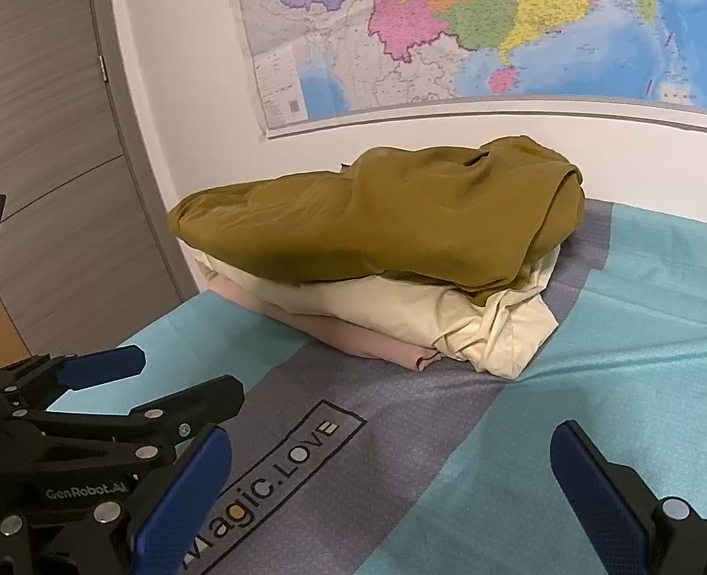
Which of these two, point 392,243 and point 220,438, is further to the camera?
point 392,243

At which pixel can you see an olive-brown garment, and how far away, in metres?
(388, 215), 0.264 metres

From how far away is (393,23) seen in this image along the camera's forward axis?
428 millimetres

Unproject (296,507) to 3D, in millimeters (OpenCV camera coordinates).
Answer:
(-34, 121, 198)

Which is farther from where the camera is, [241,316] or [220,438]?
[241,316]

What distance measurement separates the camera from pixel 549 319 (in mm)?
262

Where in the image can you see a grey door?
(31, 124)

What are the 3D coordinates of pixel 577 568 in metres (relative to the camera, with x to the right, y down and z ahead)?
(0.100, 0.126, 0.128)

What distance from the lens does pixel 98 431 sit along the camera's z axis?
0.406 ft

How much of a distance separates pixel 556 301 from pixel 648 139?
197mm

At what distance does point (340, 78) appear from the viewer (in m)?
0.540

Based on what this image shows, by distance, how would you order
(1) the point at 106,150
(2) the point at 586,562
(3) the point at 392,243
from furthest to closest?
(1) the point at 106,150 → (3) the point at 392,243 → (2) the point at 586,562

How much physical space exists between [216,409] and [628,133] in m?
0.410

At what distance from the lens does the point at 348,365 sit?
291 mm

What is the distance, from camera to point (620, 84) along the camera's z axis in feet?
0.936

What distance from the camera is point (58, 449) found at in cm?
11.1

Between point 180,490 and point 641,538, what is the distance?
0.101 meters

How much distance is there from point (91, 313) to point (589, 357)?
58.33 inches

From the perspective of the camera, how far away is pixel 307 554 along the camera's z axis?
0.564 ft
